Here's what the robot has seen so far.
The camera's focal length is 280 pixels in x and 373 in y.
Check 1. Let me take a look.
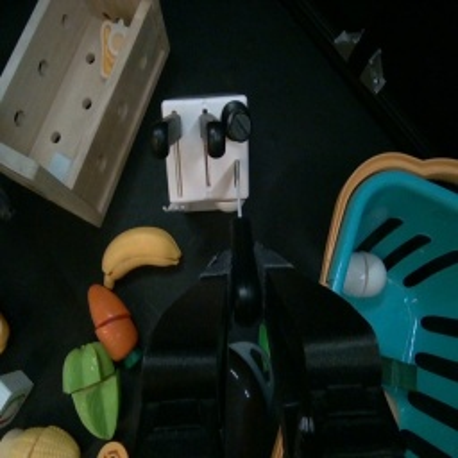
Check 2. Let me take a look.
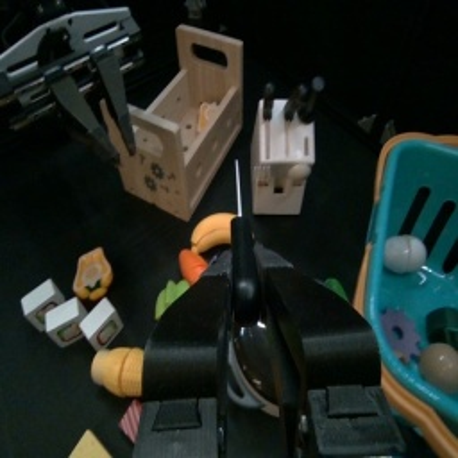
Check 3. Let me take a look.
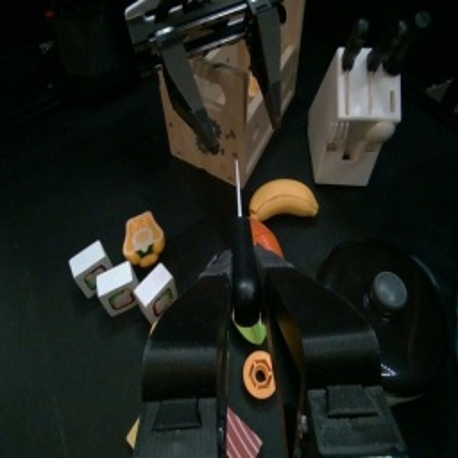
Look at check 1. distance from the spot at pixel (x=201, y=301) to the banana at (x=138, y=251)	22 centimeters
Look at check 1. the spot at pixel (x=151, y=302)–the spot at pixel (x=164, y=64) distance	22 centimeters
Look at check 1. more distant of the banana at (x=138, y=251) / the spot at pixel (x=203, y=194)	the banana at (x=138, y=251)
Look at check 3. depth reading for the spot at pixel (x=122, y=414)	26 centimeters
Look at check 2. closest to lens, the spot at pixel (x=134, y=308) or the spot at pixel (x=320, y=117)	the spot at pixel (x=134, y=308)
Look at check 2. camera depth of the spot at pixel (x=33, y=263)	41 centimeters
